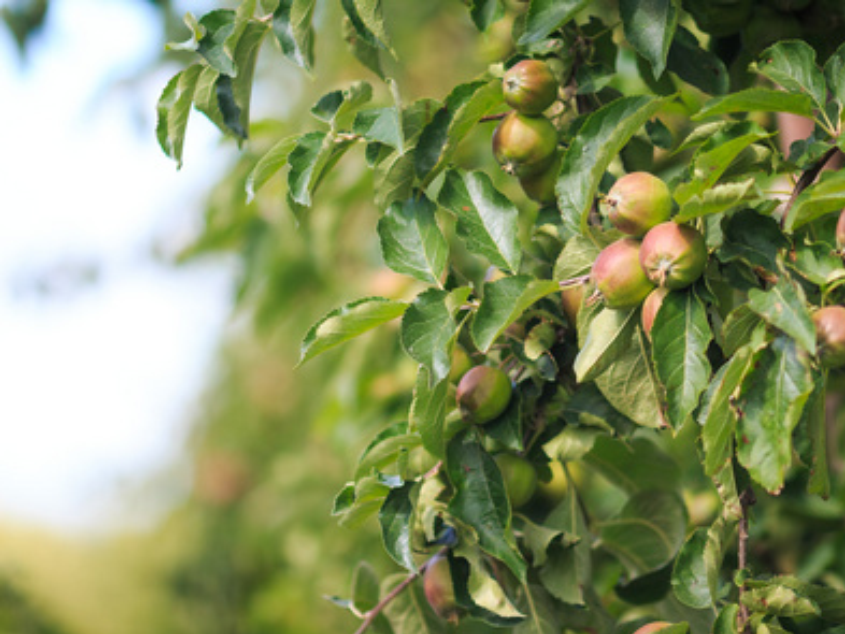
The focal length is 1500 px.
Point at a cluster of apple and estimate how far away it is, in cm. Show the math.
Location: (646, 248)
Edge pixels: (646, 173), (646, 332)
Size in pixels = 332 - 173 = 159 px
Physical size ~ 8.0 cm
Depth = focal length * physical size / size in pixels = 1500 * 8.0 / 159 = 75.5 cm
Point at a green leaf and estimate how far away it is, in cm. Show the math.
Location: (772, 413)
Edge pixels: (760, 484), (785, 336)
Size in pixels = sqrt((785 - 760)**2 + (484 - 336)**2) = 150 px
Physical size ~ 7.1 cm
Depth = focal length * physical size / size in pixels = 1500 * 7.1 / 150 = 71.0 cm
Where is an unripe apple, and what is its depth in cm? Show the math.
Location: (620, 276)
Edge pixels: (616, 241), (624, 308)
Size in pixels = sqrt((624 - 616)**2 + (308 - 241)**2) = 67 px
Physical size ~ 3.4 cm
Depth = focal length * physical size / size in pixels = 1500 * 3.4 / 67 = 76.1 cm
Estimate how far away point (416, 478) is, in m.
0.848
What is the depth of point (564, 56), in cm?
88.9
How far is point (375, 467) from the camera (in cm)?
84.2
